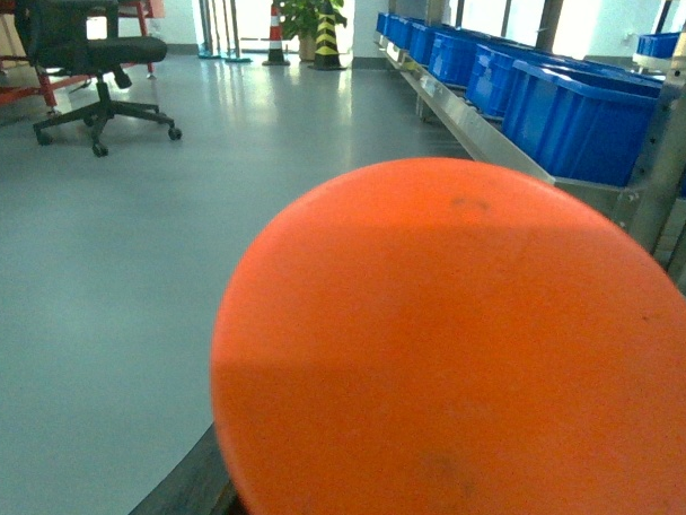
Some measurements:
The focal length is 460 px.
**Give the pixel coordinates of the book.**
I can't answer that: there isn't a book in the photo.

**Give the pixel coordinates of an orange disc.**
<458, 355>

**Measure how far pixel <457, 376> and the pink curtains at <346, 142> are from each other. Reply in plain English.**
I'd need a view that shows the pink curtains, and this one doesn't.

